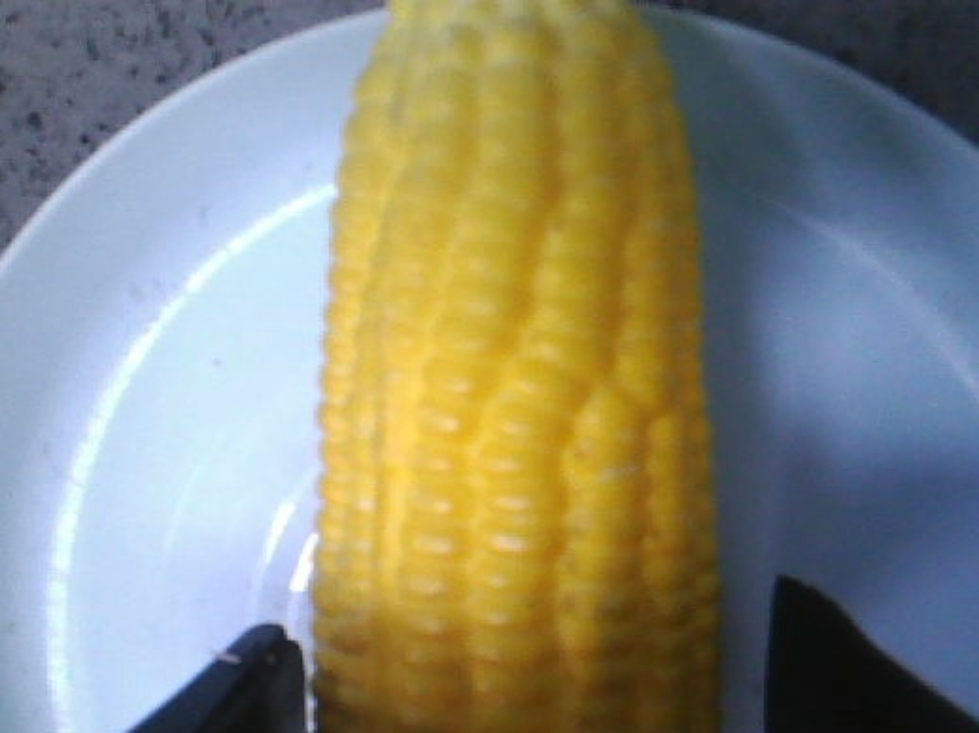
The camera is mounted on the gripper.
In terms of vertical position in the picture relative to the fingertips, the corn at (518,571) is further up.
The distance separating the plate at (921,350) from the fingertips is 2.6 inches.
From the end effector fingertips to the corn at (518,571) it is 1.2 inches.
